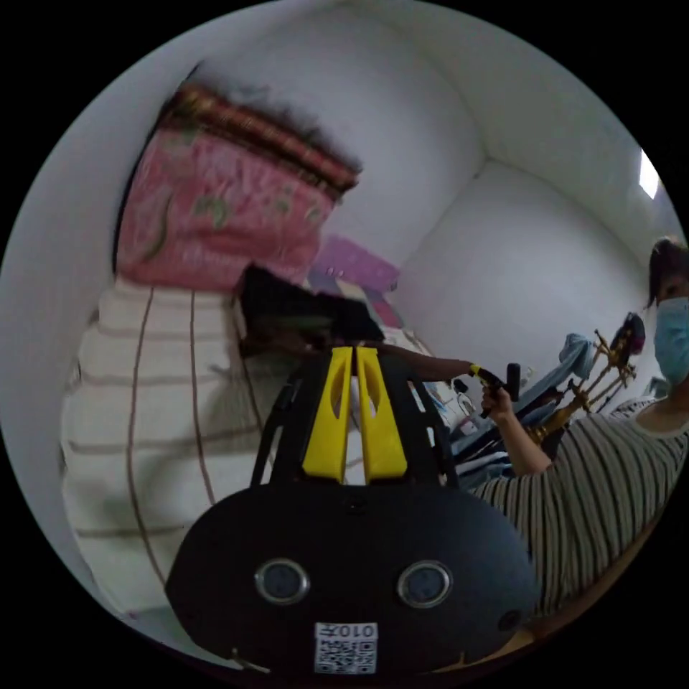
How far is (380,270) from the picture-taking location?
8.277 ft

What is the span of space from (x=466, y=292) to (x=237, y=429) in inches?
101.66

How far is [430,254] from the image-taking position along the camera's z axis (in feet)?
8.089

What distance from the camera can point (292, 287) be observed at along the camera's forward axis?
0.940m

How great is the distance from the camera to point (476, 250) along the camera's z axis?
2013mm

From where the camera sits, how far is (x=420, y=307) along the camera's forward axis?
260.8cm

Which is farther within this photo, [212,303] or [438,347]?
[438,347]

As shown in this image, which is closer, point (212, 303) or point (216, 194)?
point (216, 194)

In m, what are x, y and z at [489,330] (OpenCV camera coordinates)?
(1.610, -0.245, 1.966)

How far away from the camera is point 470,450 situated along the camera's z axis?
1106 mm

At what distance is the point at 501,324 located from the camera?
1.868 metres

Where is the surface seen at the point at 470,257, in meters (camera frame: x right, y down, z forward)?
(1.517, -1.174, 2.083)

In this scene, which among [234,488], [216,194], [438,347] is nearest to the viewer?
[234,488]

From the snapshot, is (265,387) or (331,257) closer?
(265,387)

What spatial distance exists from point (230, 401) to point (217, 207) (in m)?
0.770

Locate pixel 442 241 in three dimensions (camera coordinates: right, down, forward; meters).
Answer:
(1.276, -1.495, 2.332)

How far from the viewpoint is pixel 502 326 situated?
1.855 m

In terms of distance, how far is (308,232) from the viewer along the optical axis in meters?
0.959

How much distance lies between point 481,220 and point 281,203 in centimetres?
250.7

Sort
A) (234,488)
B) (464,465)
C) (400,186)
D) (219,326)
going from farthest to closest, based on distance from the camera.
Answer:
1. (400,186)
2. (464,465)
3. (219,326)
4. (234,488)

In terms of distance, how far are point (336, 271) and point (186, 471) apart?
2.191 m

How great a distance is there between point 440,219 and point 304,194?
2402 mm

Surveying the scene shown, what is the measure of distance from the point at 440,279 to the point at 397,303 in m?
0.713
